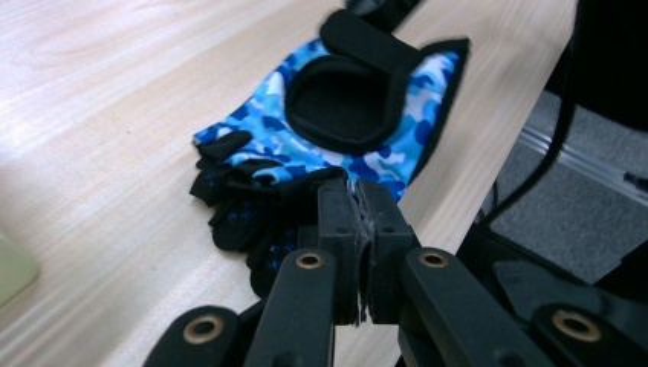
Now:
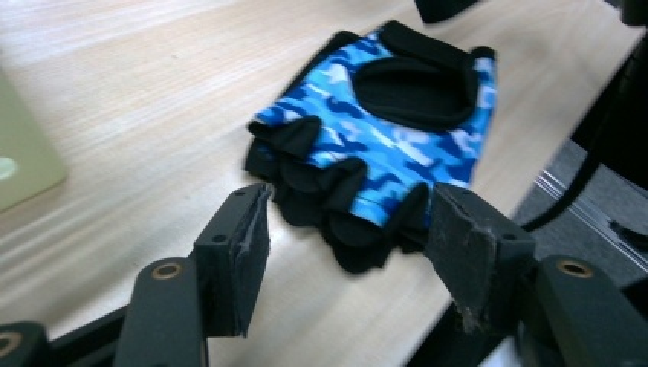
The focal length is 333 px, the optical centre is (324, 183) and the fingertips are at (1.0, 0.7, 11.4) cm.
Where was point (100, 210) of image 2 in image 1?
[74, 298]
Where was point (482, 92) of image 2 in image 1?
[411, 104]
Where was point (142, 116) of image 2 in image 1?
[104, 198]
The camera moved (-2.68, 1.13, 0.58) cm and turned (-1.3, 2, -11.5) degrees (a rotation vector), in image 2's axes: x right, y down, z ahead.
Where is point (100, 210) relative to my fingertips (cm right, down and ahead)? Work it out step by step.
Same point in image 1: (74, 298)
Lens distortion: small
Corrected for the turn = (74, 298) rotated by (1.3, -2, 11.5) degrees = (39, 238)
Shift in x = 39 − 100 = -61 px
Pixels from centre = 39 − 324 = -285 px
Depth = (focal length × move right − pixels from centre × move ahead) / shift = (333 × (-2.68) − (-285) × 0.58) / (-61) = (-892.44 − (-165.3)) / (-61) = -727.14 / (-61) = 11.9 cm
Right of the camera = (x − centre x) × depth / focal length = (100 − 324) × 11.9 / 333 = -8.0 cm
Down from the camera = (y − centre y) × depth / focal length = (210 − 183) × 11.9 / 333 = 1.0 cm
Offset = (right, down, depth) − fingertips = (-8.0, 1.0, 11.9) − (1.0, 0.7, 11.4) = (-9.0, 0.3, 0.5) cm
Between the fingers? no
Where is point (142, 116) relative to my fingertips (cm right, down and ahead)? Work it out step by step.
Same point in image 1: (104, 198)
Lens distortion: small
Corrected for the turn = (104, 198) rotated by (1.3, -2, 11.5) degrees = (89, 144)
Shift in x = 89 − 142 = -53 px
Pixels from centre = 89 − 324 = -235 px
Depth = (focal length × move right − pixels from centre × move ahead) / shift = (333 × (-2.68) − (-235) × 0.58) / (-53) = (-892.44 − (-136.3)) / (-53) = -756.14 / (-53) = 14.3 cm
Right of the camera = (x − centre x) × depth / focal length = (142 − 324) × 14.3 / 333 = -7.8 cm
Down from the camera = (y − centre y) × depth / focal length = (116 − 183) × 14.3 / 333 = -2.9 cm
Offset = (right, down, depth) − fingertips = (-7.8, -2.9, 14.3) − (1.0, 0.7, 11.4) = (-8.8, -3.6, 2.9) cm
Between the fingers? no
